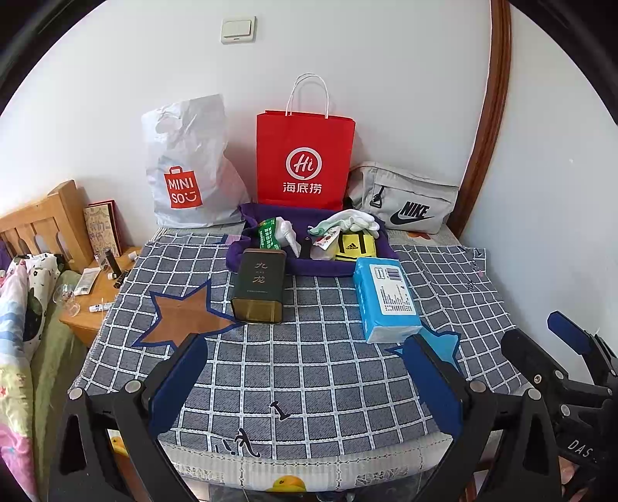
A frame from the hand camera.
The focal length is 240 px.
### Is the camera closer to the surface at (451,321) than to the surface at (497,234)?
yes

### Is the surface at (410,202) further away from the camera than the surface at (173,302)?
yes

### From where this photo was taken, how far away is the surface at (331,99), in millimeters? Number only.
522

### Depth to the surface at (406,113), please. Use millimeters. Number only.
548

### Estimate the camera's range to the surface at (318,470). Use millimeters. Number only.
221

